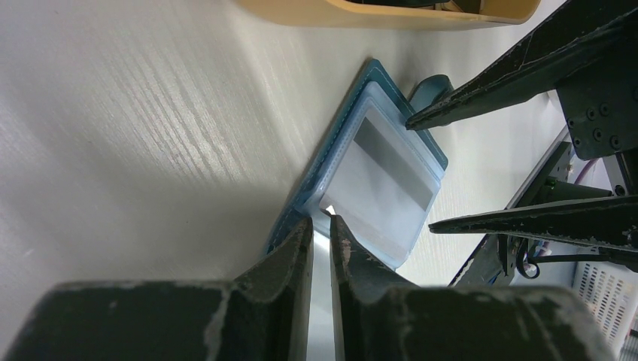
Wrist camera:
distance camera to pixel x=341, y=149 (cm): 14.8
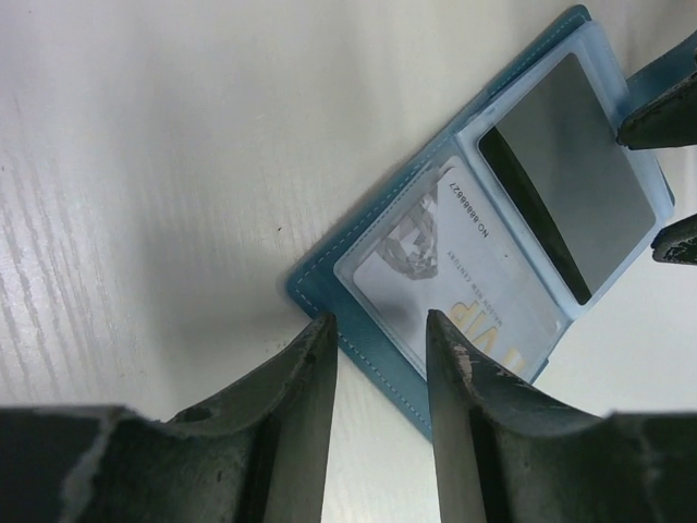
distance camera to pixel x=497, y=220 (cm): 16.5
